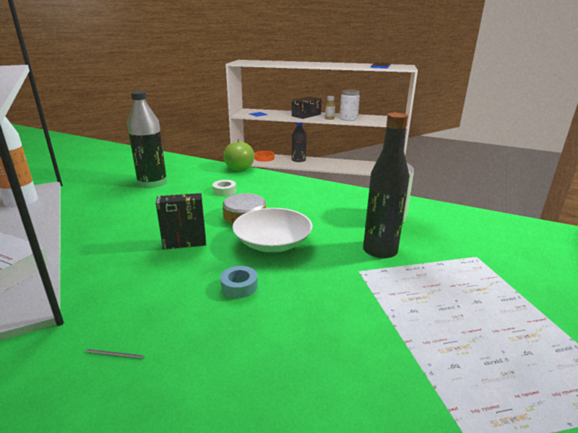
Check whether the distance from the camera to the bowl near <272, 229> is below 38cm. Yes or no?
no
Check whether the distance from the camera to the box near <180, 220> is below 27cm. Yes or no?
no
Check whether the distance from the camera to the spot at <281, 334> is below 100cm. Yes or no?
yes
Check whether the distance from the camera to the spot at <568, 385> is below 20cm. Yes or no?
no
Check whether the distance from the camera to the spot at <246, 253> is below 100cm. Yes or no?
yes
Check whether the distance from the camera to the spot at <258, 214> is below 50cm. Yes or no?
no
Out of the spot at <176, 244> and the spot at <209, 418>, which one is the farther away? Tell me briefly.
Probably the spot at <176, 244>.
